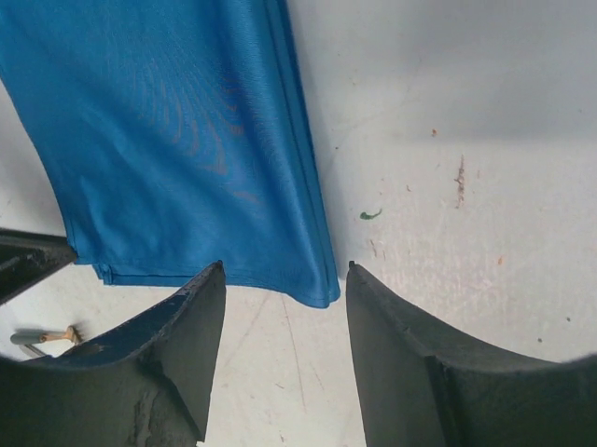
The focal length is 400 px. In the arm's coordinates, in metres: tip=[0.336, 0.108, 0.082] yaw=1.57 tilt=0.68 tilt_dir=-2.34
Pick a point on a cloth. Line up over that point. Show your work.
Cloth: pixel (152, 83)
Going straight down, the gripper lands at: (355, 205)
Gap right in the picture ≈ -0.123 m
Gap up in the picture ≈ 0.054 m
Picture right, in the arm's axes = (cos(yaw), sin(yaw)) = (cos(1.57), sin(1.57)) = (0.001, 1.000)
Picture up, in the arm's axes = (-sin(yaw), cos(yaw)) = (-1.000, 0.001)
Move = gap right × picture right + gap up × picture up = -0.123 × (0.001, 1.000) + 0.054 × (-1.000, 0.001) = (-0.054, -0.123) m
Target = tip + move = (0.336, 0.108) + (-0.054, -0.123) = (0.282, -0.015) m
Length of the move = √((-0.054)² + (-0.123)²) = 0.134 m
Already lined up (within 0.02 m)? 0.134 ≥ 0.02, so no
